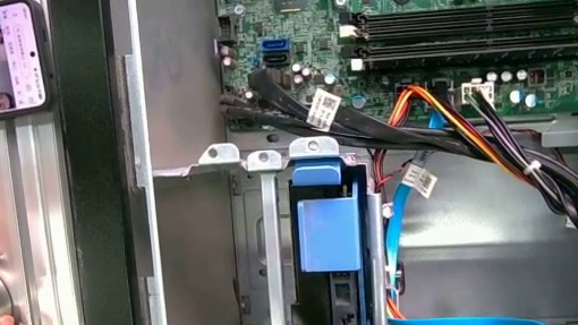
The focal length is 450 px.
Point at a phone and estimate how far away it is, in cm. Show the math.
Pixel: (6, 31)
Opposite edges: (5, 0), (8, 116)
Size in pixels = √((8 - 5)² + (116 - 0)²) = 116 px
True size ≈ 8.0 cm
Depth = focal length × true size / size in pixels = 450 × 8.0 / 116 = 31.0 cm
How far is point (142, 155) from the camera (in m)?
0.152
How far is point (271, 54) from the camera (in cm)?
28.9
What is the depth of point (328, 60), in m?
0.290
